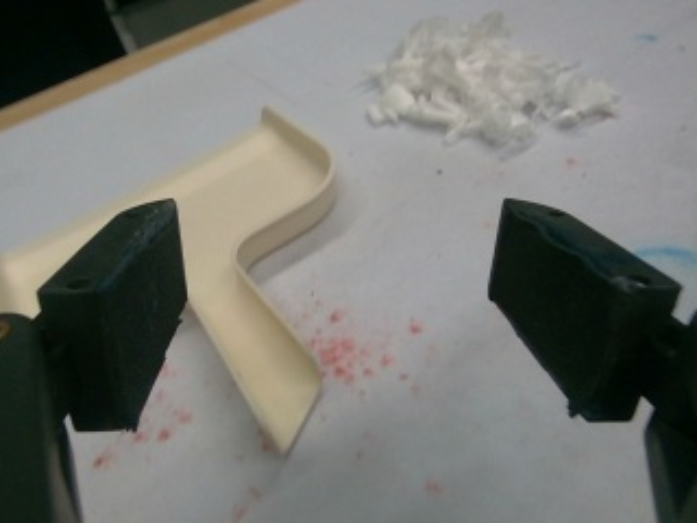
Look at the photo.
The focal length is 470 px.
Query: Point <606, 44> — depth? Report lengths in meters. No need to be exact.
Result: Roughly 0.31 m.
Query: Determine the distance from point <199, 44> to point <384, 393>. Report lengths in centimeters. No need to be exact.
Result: It comes to 36 cm.
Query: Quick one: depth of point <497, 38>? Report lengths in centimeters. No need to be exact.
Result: The camera is 34 cm from point <497, 38>.
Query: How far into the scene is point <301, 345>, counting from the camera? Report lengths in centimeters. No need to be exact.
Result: Looks like 19 cm.
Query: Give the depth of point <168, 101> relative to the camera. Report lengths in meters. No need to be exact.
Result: About 0.34 m.
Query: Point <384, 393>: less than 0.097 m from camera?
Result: No.
